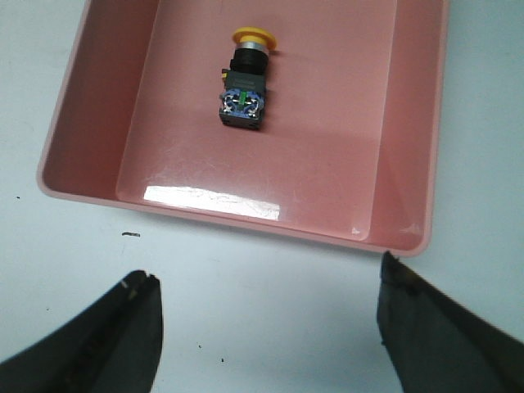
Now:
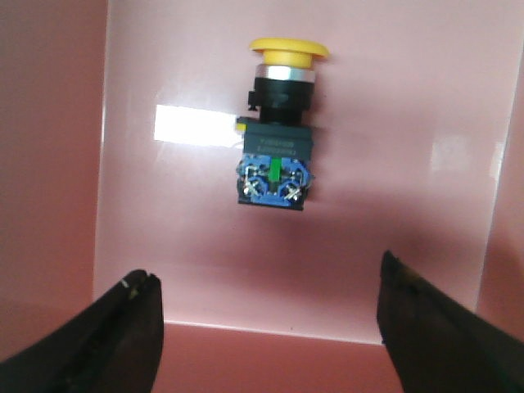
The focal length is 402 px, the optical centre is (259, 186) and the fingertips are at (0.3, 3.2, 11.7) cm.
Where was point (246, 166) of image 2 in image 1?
[225, 95]
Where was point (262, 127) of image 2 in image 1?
[236, 73]
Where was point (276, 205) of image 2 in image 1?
[241, 118]
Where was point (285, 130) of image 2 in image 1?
[250, 76]
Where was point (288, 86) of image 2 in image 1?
[253, 52]
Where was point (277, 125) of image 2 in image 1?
[246, 73]
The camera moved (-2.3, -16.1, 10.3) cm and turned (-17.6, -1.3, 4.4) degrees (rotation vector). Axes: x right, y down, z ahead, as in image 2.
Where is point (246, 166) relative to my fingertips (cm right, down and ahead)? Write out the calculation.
In image 1: (225, 95)
Lens distortion: small
With the camera's turn undone = (225, 95) rotated by (17.6, 1.3, -4.4) degrees = (218, -46)
Shift in y = -46 − 166 = -212 px
Pixels from centre = -46 − 186 = -232 px
Depth = (focal length × move down − pixels from centre × move ahead) ÷ shift = (402 × (-16.1) − (-232) × 10.3) ÷ (-212) = (-6472.2 − (-2389.6)) ÷ (-212) = -4082.6 ÷ (-212) = 19.3 cm
Right of the camera = (x − centre x) × depth ÷ focal length = (246 − 259) × 19.3 ÷ 402 = -0.6 cm
Down from the camera = (y − centre y) × depth ÷ focal length = (166 − 186) × 19.3 ÷ 402 = -1.0 cm
Offset = (right, down, depth) − fingertips = (-0.6, -1.0, 19.3) − (0.3, 3.2, 11.7) = (-0.9, -4.2, 7.6) cm
Would closing now pinch that exact spot? no
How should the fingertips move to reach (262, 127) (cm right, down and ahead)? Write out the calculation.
In image 1: (236, 73)
Lens distortion: small
With the camera's turn undone = (236, 73) rotated by (17.6, 1.3, -4.4) degrees = (227, -75)
Shift in y = -75 − 127 = -202 px
Pixels from centre = -75 − 186 = -261 px
Depth = (focal length × move down − pixels from centre × move ahead) ÷ shift = (402 × (-16.1) − (-261) × 10.3) ÷ (-202) = (-6472.2 − (-2688.3)) ÷ (-202) = -3783.9 ÷ (-202) = 18.7 cm
Right of the camera = (x − centre x) × depth ÷ focal length = (262 − 259) × 18.7 ÷ 402 = 0.1 cm
Down from the camera = (y − centre y) × depth ÷ focal length = (127 − 186) × 18.7 ÷ 402 = -2.7 cm
Offset = (right, down, depth) − fingertips = (0.1, -2.7, 18.7) − (0.3, 3.2, 11.7) = (-0.2, -5.9, 7.0) cm
Would closing now pinch that exact spot? no
